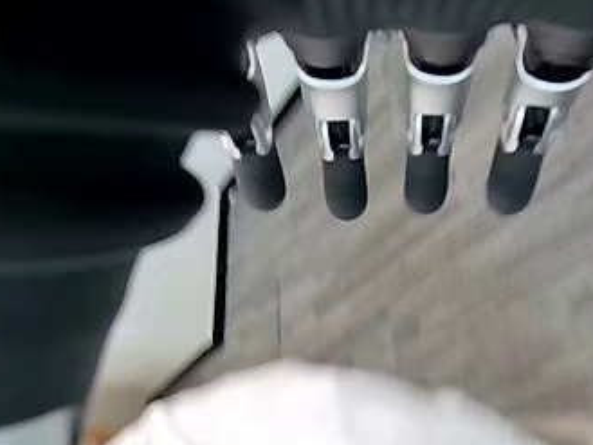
Find the distance between the point at [449, 372] and the camera.
[A] 8623 mm
[B] 850 mm
[C] 3984 mm
[D] 1841 mm
Answer: B
Depth comparison between the point at [523, 116] and the point at [33, 281]: which is farther?
[A] the point at [523, 116]
[B] the point at [33, 281]
Answer: A
depth from camera for the point at [220, 105]
[A] 32 mm
[B] 64 mm
Answer: B
